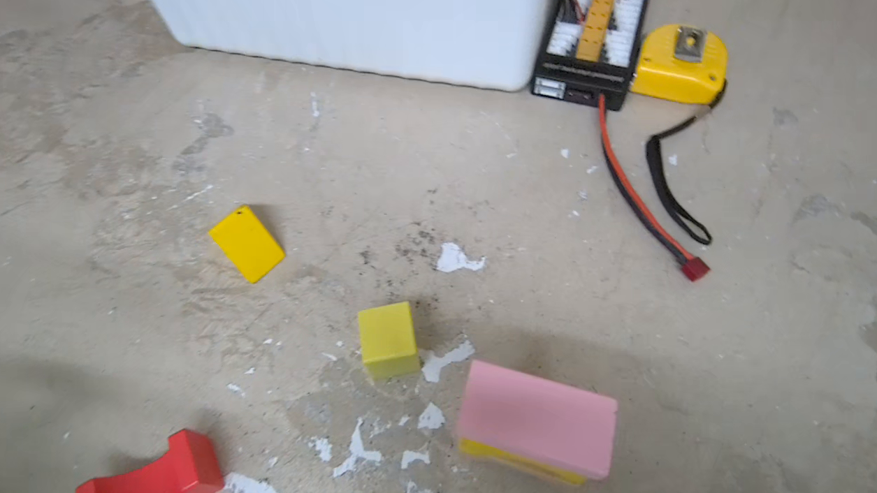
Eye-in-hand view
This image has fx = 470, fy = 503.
Operator: Which side of the pink block seen at (546, 420) needs a block so the yellow block seen at (238, 234) can't slide sideways into it, left or right, from the camera's view?
Robot: left
Operator: Which direction, right or left, would you tug the yellow block seen at (238, 234) to get it nearer the middle of the image?
Robot: right
Operator: Is it true or false that the pink block seen at (546, 420) lies on the side of the yellow cube seen at (388, 321) opposite the left?
Robot: true
Operator: After turning the picture upside down, would the yellow block seen at (238, 234) end up nearer the bottom edge than the pink block seen at (546, 420)?
Robot: yes
Operator: Would the yellow block seen at (238, 234) take up more of the picture if it were relocated to the pink block seen at (546, 420)'s position?
Robot: yes
